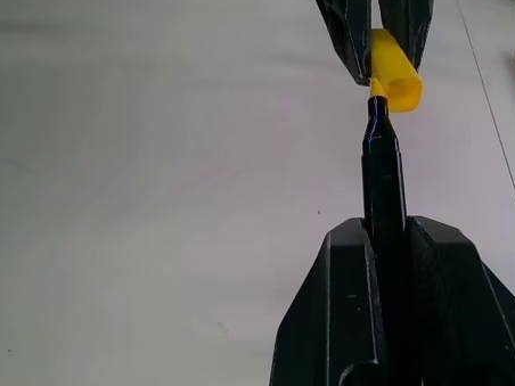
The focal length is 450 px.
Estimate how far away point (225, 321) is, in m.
0.215
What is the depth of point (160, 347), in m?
0.200
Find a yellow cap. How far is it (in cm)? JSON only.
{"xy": [397, 81], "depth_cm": 12.3}
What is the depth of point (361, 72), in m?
0.130
